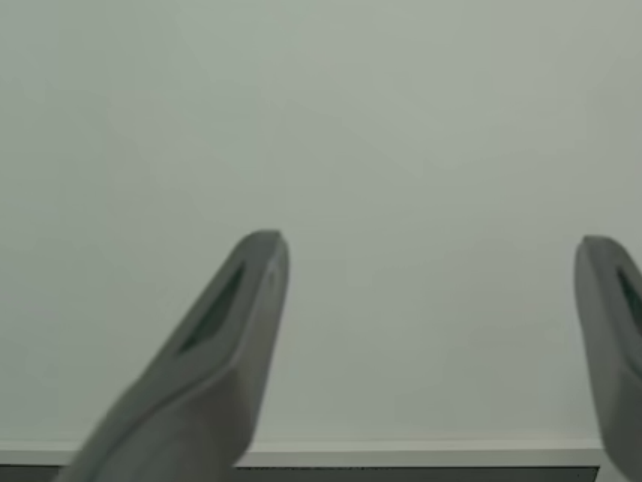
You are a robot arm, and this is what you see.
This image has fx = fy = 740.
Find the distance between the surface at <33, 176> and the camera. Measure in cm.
72.0 cm
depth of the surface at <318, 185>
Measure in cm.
65.8 cm
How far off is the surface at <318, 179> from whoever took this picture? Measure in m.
0.655 m
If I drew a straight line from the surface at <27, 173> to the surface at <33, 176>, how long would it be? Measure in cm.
0.6 cm
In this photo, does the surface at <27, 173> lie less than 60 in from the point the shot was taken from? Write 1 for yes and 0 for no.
1
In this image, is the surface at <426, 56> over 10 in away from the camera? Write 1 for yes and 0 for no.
1
